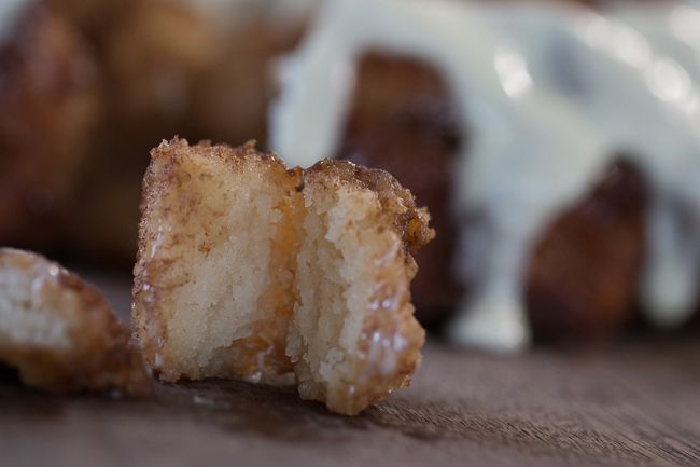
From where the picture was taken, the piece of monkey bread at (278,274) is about 197 mm away.
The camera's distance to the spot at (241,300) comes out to 197 mm.
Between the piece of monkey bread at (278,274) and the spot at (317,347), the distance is 12 mm.
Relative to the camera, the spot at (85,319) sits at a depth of 178 mm.
